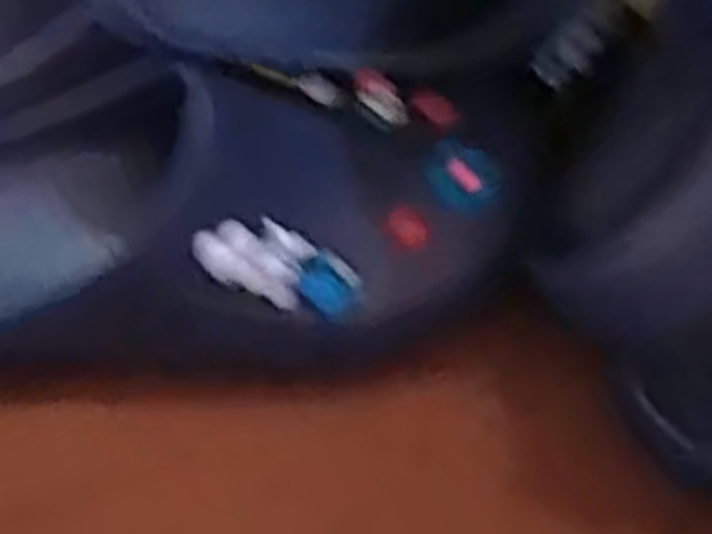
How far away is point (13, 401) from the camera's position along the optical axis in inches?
18.01

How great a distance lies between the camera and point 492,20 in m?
0.424

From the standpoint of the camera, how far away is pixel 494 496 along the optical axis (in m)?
0.462

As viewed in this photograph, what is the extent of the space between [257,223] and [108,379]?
0.090 metres

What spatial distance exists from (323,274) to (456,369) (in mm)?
73

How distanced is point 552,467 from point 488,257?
0.082m

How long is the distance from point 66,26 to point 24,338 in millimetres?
118

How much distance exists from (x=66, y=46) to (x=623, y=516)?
0.271 meters

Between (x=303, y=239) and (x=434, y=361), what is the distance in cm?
7.7

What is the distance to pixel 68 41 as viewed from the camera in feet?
1.457

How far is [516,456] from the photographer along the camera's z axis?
0.467m

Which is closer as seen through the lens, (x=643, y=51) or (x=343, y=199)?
(x=343, y=199)

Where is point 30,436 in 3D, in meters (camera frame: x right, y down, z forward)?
(-0.126, 0.066, 0.459)

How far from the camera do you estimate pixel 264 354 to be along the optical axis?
457 mm

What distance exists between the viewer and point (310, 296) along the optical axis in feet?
1.406

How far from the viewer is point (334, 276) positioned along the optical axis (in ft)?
1.423

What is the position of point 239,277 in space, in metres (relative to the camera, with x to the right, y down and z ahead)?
(-0.041, 0.004, 0.421)

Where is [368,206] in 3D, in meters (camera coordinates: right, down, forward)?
(0.004, -0.022, 0.441)

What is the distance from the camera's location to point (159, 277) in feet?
1.379
